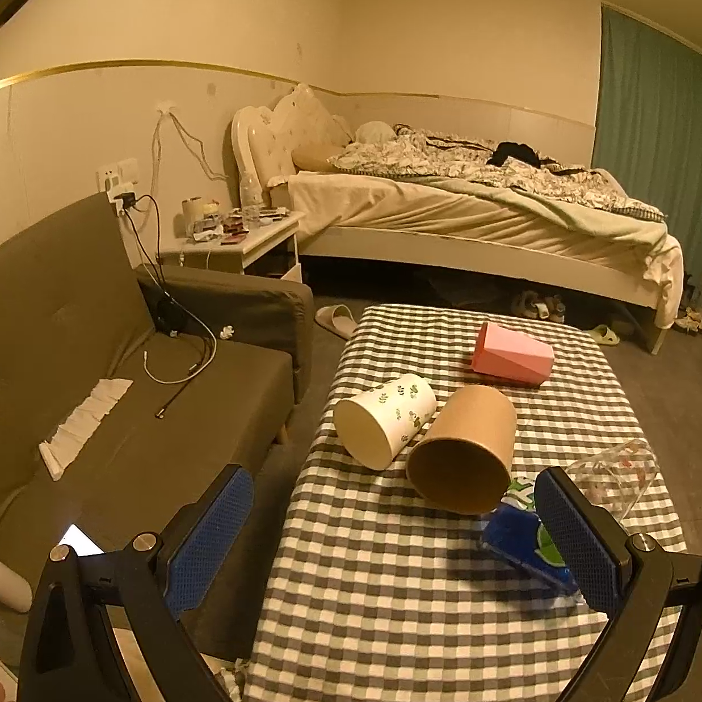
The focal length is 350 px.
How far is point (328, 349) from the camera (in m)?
1.328
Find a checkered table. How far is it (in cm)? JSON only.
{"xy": [406, 606], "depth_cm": 21.8}
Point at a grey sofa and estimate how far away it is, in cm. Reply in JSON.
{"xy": [94, 379], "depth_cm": 63.9}
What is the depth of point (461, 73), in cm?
192.3
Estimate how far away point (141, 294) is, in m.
0.780
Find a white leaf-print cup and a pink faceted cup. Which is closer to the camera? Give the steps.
White leaf-print cup: at (386, 419), depth ≈ 28.8 cm
Pink faceted cup: at (511, 353), depth ≈ 40.1 cm
Compare the depths: 28.8 < 40.1
Closer to the camera: white leaf-print cup
